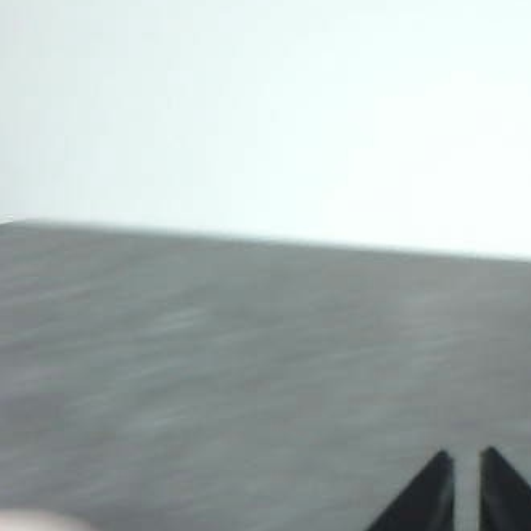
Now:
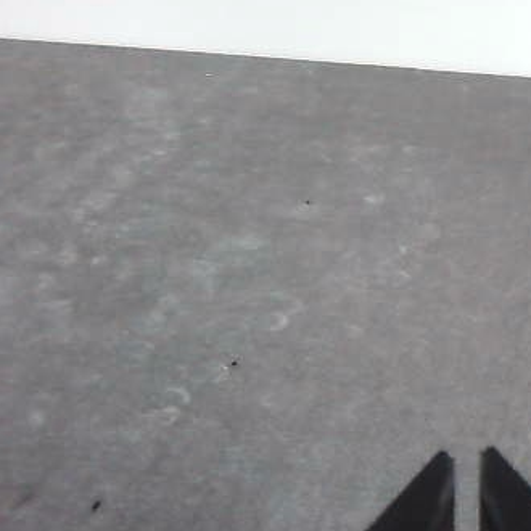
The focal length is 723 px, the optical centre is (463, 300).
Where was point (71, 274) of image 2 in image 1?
[367, 484]
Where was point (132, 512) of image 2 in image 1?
out of view
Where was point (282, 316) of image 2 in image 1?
out of view
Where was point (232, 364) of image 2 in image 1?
out of view
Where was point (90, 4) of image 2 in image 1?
[377, 220]
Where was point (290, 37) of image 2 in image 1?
out of view
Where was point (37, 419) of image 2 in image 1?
out of view
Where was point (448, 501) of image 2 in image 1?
on the gripper
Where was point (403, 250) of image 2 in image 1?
out of view
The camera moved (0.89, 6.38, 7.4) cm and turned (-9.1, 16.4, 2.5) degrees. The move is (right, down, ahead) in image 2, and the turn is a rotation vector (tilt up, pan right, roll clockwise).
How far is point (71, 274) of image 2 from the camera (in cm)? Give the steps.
Match in image 1: (367, 484)
Lens distortion: small
With the camera's turn undone = (367, 484) rotated by (9.1, -16.4, -2.5) degrees = (154, 384)
Shift in y = 384 − 274 = 110 px
Pixels from centre = 384 − 300 = 84 px
Depth = (focal length × move down − pixels from centre × move ahead) ÷ shift = (723 × 6.38 − 84 × 7.4) ÷ 110 = (4612.74 − 621.6) ÷ 110 = 3991.14 ÷ 110 = 36.3 cm
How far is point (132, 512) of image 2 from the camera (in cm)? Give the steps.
Match in image 1: out of view, so can't triangulate
Estimated depth ≈ 25.1 cm
